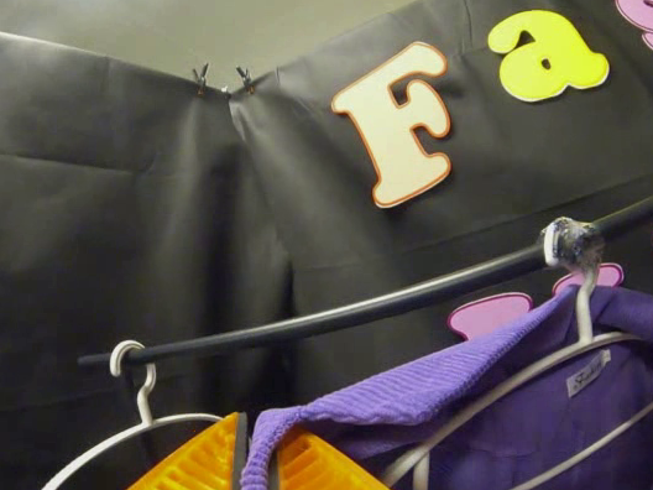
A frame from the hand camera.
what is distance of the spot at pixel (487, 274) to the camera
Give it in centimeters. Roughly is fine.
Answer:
about 24 cm
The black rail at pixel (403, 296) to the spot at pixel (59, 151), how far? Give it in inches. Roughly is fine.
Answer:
about 22 in
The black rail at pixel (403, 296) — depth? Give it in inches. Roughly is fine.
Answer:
about 10 in
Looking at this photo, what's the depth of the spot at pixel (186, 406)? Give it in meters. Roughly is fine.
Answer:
about 0.51 m
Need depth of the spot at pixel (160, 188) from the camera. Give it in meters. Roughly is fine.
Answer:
about 0.64 m
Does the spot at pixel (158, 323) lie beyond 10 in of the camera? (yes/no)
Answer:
yes
